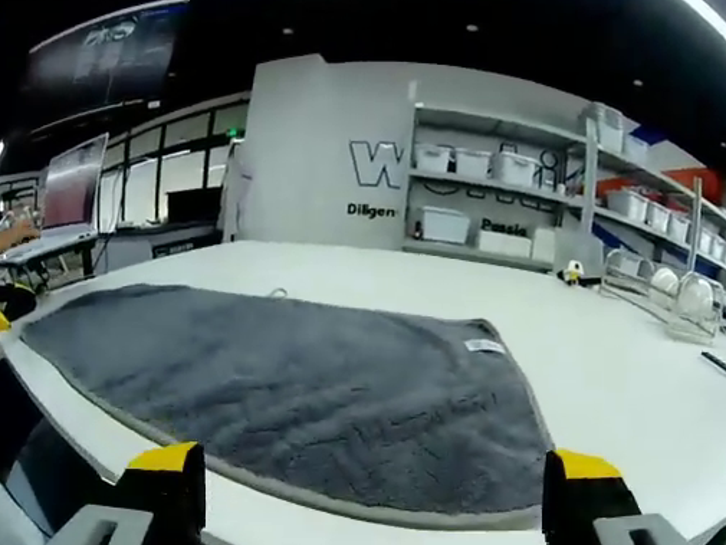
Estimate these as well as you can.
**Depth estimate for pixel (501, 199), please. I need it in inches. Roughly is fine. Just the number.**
104

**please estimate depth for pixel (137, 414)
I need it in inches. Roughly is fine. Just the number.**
7

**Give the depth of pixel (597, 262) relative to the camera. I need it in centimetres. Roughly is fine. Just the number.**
181

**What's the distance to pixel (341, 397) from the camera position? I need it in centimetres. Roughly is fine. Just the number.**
23

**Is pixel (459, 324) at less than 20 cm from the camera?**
No

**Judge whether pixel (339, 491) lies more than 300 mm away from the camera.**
No

